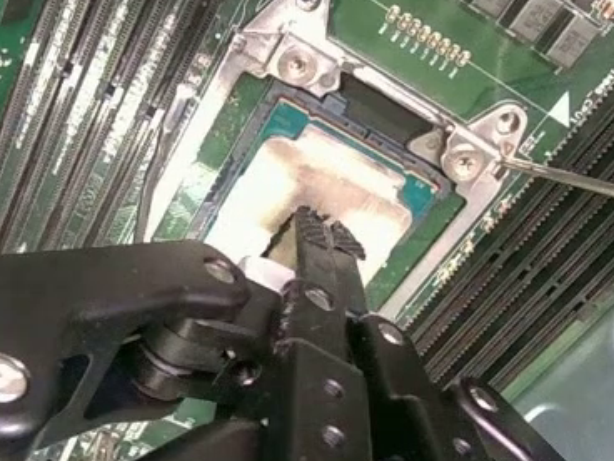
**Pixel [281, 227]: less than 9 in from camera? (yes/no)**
yes

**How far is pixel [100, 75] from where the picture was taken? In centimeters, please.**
15.3 cm

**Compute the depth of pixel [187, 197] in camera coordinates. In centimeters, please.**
16.9 cm

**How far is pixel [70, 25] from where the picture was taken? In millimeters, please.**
147 mm

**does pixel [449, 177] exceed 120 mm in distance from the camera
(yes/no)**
yes

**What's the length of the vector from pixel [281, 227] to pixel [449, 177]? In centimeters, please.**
4.3 cm

